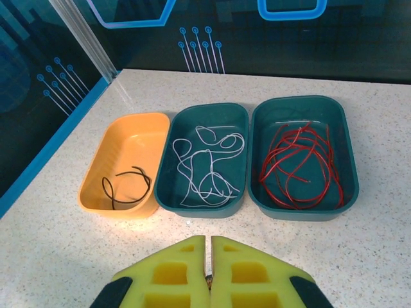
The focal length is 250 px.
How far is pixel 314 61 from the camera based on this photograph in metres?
0.572

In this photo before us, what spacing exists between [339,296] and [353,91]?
1.374 feet

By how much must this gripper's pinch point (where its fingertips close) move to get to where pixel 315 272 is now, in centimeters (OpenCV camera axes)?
(16.2, 13.9, 28.0)

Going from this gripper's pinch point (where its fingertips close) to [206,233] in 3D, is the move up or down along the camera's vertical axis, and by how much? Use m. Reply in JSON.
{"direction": "down", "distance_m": 0.104}

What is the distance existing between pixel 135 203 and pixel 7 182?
408 millimetres

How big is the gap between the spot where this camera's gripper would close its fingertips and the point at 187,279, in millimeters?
31

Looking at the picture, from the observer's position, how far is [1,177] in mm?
645

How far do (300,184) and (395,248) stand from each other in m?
0.163

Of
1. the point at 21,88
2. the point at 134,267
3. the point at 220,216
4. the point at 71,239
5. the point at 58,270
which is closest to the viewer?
the point at 134,267

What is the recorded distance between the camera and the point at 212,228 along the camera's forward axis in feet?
1.484

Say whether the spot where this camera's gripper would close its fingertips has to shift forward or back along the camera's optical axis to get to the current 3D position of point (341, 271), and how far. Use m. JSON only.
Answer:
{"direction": "forward", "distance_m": 0.272}

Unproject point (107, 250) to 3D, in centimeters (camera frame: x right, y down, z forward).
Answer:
(-18.9, 18.0, 47.8)

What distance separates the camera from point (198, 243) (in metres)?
0.084

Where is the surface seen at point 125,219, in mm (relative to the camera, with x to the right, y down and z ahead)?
(-164, 128, 507)

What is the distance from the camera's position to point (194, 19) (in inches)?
23.77

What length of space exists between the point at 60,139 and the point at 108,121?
0.539ft

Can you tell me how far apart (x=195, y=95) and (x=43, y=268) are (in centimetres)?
51.8

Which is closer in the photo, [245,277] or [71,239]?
[245,277]

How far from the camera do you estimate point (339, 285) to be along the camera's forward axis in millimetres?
357

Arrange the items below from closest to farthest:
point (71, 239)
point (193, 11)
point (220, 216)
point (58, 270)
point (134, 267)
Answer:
1. point (134, 267)
2. point (220, 216)
3. point (58, 270)
4. point (71, 239)
5. point (193, 11)

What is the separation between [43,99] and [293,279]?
0.827 meters

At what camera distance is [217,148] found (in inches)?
21.44

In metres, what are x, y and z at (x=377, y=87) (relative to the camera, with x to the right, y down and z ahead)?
(0.370, -0.150, 0.539)

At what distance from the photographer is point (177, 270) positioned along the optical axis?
7.2 centimetres

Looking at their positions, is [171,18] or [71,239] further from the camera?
[171,18]

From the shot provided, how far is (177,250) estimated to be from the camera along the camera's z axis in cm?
7.8
